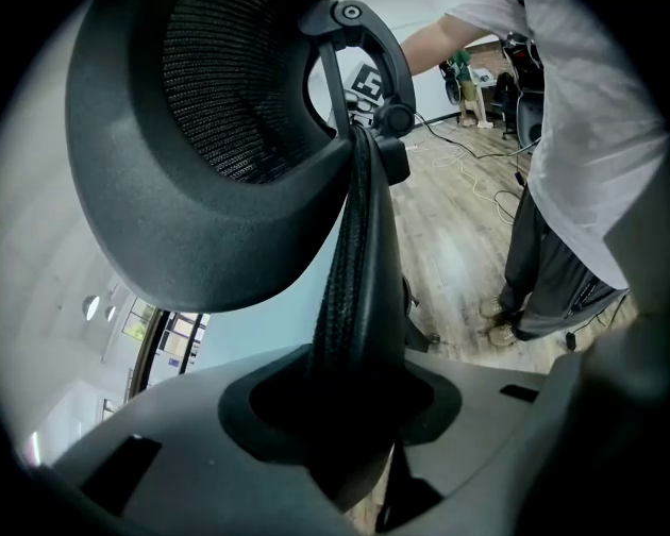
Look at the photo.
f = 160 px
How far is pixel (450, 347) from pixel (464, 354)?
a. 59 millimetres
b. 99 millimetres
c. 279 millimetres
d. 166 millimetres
b
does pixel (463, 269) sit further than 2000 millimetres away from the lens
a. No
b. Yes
a
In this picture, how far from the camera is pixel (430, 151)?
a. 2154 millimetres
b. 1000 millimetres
a
